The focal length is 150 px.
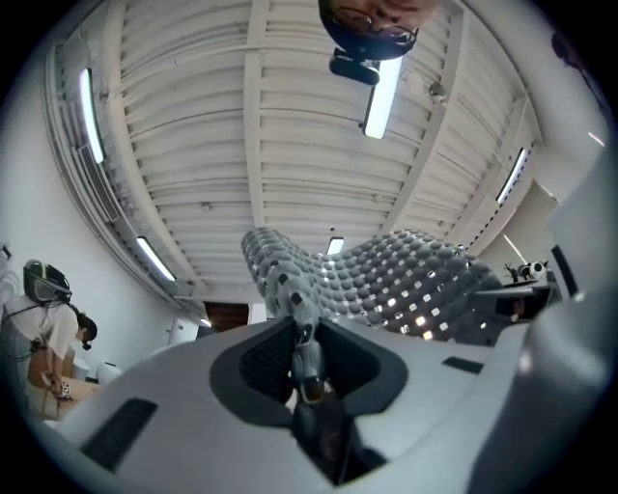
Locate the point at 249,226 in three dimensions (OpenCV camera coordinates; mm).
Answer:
(-811, -293, 1963)

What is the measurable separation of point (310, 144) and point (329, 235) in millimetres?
1310

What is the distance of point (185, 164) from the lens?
121.9 cm

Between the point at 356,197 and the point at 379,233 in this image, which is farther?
the point at 379,233

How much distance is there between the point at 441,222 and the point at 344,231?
2.026m

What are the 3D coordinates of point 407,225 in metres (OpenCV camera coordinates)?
(1.701, -0.370, 2.178)

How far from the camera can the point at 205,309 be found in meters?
3.367

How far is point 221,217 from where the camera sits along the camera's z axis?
71.05 inches

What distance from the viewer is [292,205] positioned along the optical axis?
1786 millimetres

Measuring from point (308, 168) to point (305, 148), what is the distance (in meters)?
0.219

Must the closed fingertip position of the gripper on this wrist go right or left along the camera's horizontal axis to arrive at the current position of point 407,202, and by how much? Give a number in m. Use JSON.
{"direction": "right", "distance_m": 1.295}

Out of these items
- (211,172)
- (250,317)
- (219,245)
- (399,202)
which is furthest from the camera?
(250,317)

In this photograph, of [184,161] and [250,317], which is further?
[250,317]

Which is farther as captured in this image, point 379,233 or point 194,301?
point 194,301

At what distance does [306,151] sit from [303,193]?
1.577 feet

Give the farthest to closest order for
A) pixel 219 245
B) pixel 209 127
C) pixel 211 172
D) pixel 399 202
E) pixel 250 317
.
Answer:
pixel 250 317 > pixel 219 245 > pixel 399 202 > pixel 211 172 > pixel 209 127

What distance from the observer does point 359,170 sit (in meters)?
1.506

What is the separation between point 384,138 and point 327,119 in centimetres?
65.1

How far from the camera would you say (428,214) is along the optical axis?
6.659ft

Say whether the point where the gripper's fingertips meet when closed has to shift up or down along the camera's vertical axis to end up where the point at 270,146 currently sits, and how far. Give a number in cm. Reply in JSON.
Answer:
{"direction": "up", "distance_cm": 107.1}

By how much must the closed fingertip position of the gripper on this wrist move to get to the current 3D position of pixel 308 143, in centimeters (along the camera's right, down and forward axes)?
(0.7, -110.1, 117.2)

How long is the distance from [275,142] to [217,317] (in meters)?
4.285

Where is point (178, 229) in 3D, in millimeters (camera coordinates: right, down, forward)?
(-2008, -279, 1823)

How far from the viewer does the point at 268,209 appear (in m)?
1.804

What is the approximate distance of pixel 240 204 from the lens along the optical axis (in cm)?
170.2

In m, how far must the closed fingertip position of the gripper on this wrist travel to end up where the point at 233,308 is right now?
4.296

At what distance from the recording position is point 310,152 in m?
1.355
